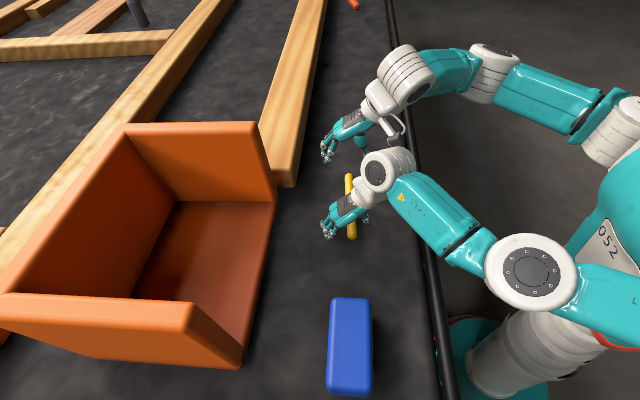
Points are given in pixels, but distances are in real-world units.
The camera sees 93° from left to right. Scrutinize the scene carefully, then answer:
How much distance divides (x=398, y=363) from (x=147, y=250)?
453 mm

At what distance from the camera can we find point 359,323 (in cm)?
41.8

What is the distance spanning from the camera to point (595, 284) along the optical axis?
0.297 m

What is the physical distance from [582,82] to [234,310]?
2.838m

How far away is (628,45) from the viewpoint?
8.020ft

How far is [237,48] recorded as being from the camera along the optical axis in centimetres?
109.2

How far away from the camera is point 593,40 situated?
2.537m

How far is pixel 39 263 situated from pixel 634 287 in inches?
24.61

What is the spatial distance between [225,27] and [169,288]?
1.105 m

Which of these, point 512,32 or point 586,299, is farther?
point 512,32

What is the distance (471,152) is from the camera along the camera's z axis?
1850mm

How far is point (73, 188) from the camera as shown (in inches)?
16.38

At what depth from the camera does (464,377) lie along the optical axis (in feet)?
3.242

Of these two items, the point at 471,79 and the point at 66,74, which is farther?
the point at 66,74

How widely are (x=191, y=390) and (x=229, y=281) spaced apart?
156mm

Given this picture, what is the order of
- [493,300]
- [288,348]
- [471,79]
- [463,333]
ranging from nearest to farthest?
1. [288,348]
2. [471,79]
3. [463,333]
4. [493,300]

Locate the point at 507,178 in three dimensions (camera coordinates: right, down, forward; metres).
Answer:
(1.045, -0.120, 1.701)

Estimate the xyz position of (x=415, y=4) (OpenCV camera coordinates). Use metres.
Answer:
(1.035, -2.120, 3.309)

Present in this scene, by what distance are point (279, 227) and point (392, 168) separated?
0.276 metres

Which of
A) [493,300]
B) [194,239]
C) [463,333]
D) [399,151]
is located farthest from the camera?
[493,300]

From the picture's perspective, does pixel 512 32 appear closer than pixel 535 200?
No

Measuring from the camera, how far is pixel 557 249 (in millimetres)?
309

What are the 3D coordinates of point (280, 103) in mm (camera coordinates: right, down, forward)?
(-96, -234, 739)
